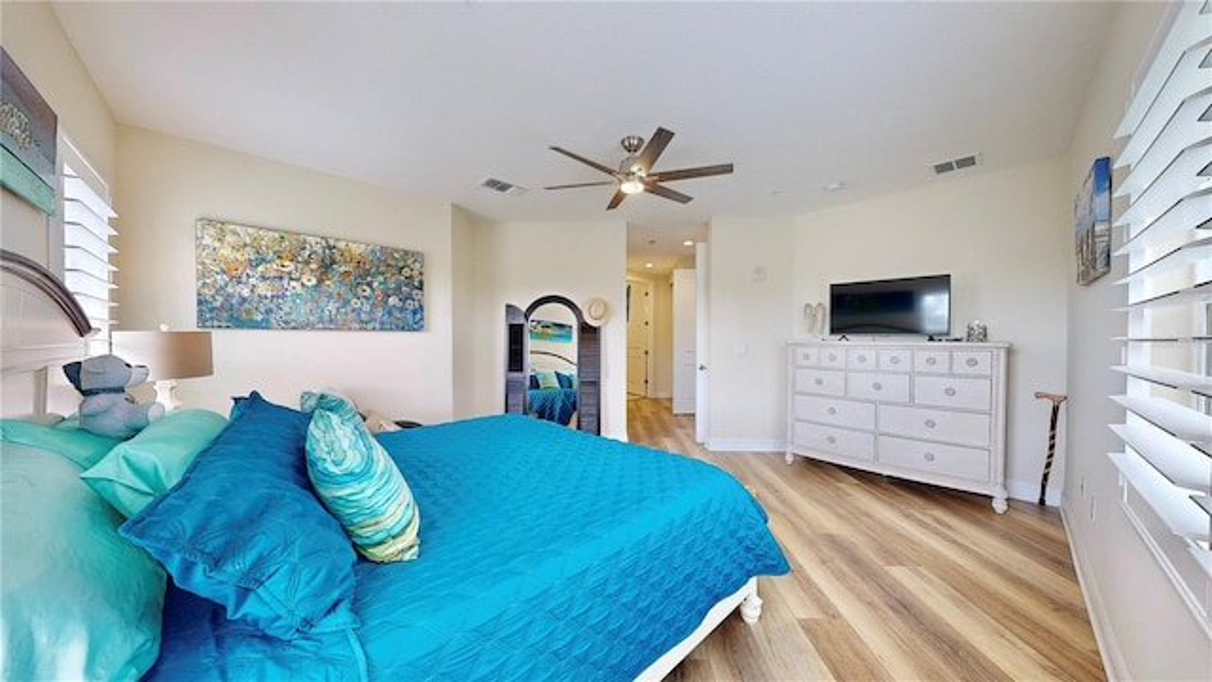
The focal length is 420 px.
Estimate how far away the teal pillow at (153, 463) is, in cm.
86.5
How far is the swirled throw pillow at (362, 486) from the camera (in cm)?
105.7
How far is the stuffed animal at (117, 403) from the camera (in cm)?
125.0
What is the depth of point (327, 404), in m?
1.685
